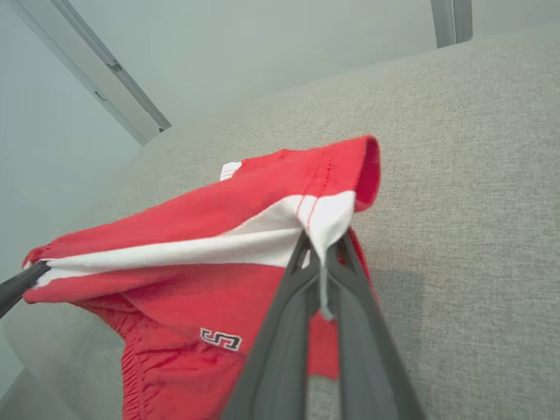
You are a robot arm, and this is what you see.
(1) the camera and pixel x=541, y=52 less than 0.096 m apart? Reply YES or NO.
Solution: NO
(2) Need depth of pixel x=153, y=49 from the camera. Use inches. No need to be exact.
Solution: It's 36 in away.
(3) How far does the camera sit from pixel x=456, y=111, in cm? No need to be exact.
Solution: Depth: 22 cm.
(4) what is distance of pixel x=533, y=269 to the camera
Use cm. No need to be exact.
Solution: Depth: 13 cm.
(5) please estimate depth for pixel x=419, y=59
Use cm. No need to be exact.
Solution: Around 33 cm.
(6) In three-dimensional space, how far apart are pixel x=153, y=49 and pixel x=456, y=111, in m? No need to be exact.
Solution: ~0.95 m
